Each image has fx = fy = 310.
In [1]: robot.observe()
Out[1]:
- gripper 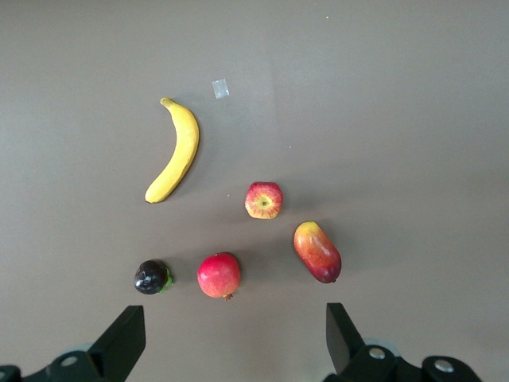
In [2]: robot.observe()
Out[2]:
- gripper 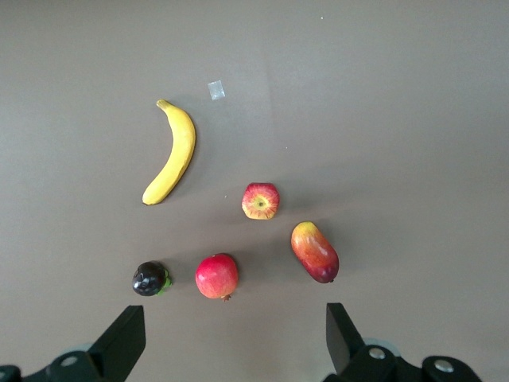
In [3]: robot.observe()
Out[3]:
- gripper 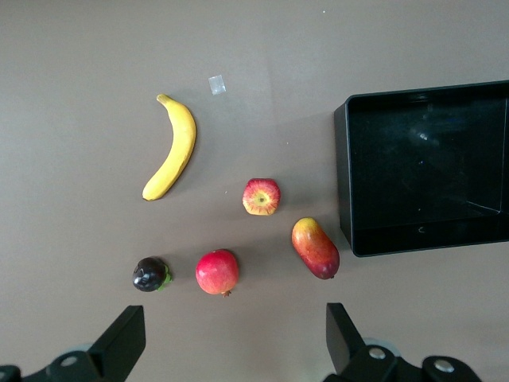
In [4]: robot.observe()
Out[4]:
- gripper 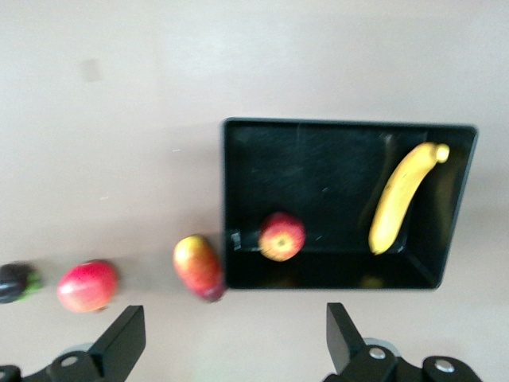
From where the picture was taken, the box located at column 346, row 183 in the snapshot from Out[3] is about 49 cm away.
